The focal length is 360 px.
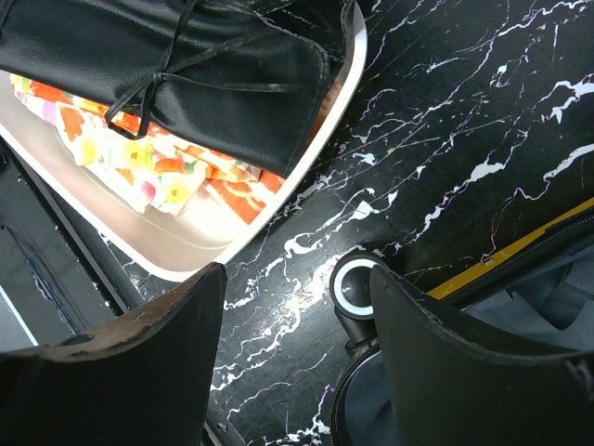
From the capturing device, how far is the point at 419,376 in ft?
0.297

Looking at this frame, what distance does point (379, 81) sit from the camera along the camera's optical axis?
32.9 centimetres

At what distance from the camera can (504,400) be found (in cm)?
5.5

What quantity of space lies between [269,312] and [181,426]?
278 mm

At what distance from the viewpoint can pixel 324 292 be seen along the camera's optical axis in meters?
0.355

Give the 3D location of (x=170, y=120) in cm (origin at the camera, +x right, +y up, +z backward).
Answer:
(-9.5, 7.8, -26.4)

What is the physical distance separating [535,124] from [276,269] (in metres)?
0.264

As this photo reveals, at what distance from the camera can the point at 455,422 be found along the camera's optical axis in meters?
0.071

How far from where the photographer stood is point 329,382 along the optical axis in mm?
359

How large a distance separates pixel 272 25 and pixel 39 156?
10.09 inches

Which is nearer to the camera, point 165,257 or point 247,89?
point 247,89

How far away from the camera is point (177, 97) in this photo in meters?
0.259

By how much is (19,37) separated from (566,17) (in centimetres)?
41.2

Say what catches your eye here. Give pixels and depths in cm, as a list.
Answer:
- luggage (557, 293): 28.7 cm

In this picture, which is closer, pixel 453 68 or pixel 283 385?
pixel 453 68

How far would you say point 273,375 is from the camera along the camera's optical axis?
0.375 meters

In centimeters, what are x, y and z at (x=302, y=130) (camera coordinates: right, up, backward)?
(0.1, 7.3, -27.4)

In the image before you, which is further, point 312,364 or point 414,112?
point 312,364
